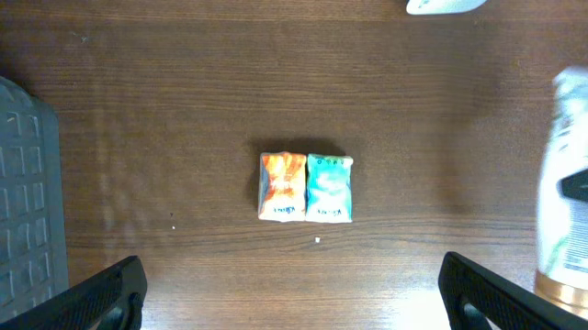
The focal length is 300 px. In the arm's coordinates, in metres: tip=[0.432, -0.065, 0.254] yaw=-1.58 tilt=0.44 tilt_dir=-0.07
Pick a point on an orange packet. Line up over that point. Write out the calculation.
Orange packet: at (282, 175)
Where the gripper would land: (287, 192)
Gap right in the picture ≈ -0.006 m
Gap up in the picture ≈ 0.019 m
Picture right, in the arm's axes = (cos(yaw), sin(yaw)) = (cos(-1.58), sin(-1.58)) = (-0.009, -1.000)
Picture up, in the arm's axes = (-sin(yaw), cos(yaw)) = (1.000, -0.009)
Move = gap right × picture right + gap up × picture up = -0.006 × (-0.009, -1.000) + 0.019 × (1.000, -0.009) = (0.019, 0.006) m
New position = tip + move = (0.432, -0.065) + (0.019, 0.006) = (0.451, -0.059) m
Distance to move = √(0.019² + 0.006²) = 0.01992 m
Lined up already (within 0.02 m)? 0.01992 < 0.02, so yes
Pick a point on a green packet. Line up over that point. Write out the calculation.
Green packet: at (329, 168)
Where the gripper would land: (287, 192)
Gap right in the picture ≈ 0.045 m
Gap up in the picture ≈ 0.027 m
Picture right, in the arm's axes = (cos(yaw), sin(yaw)) = (cos(-1.58), sin(-1.58)) = (-0.009, -1.000)
Picture up, in the arm's axes = (-sin(yaw), cos(yaw)) = (1.000, -0.009)
Move = gap right × picture right + gap up × picture up = 0.045 × (-0.009, -1.000) + 0.027 × (1.000, -0.009) = (0.027, -0.045) m
New position = tip + move = (0.432, -0.065) + (0.027, -0.045) = (0.459, -0.110) m
Distance to move = √(0.027² + (-0.045)²) = 0.052 m
Lined up already (within 0.02 m)? 0.052 ≥ 0.02, so no
